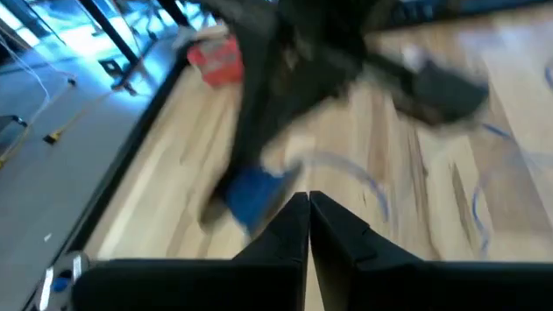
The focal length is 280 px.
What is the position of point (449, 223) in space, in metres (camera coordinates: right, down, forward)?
(0.167, 0.066, 0.270)

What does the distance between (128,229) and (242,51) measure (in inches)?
13.52

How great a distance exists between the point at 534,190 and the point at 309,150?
0.235 metres

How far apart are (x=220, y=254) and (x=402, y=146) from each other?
0.250 metres

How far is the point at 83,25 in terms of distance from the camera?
11.671 ft

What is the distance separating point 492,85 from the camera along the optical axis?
0.351m

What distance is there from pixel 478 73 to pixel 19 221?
2.455m

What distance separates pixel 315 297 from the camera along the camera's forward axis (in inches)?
10.56

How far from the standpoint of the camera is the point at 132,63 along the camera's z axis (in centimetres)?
277.0

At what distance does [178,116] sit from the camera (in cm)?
52.4

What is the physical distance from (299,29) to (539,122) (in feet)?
1.054

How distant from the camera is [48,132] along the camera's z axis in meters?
2.447

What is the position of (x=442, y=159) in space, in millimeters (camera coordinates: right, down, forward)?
(185, 5, 312)

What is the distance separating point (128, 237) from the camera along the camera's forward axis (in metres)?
0.383

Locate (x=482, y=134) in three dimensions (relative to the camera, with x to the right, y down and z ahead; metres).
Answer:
(0.234, -0.024, 0.316)

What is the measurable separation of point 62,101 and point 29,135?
43.9 cm

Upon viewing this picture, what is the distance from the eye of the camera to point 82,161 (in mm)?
2022

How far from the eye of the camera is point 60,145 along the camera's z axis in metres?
2.247

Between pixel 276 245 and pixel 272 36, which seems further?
pixel 272 36

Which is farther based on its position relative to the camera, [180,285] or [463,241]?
[463,241]

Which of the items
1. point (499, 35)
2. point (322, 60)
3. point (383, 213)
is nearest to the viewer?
point (322, 60)

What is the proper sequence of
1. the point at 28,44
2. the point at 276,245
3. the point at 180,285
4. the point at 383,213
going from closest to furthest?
the point at 180,285
the point at 276,245
the point at 383,213
the point at 28,44

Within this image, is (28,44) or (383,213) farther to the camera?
(28,44)
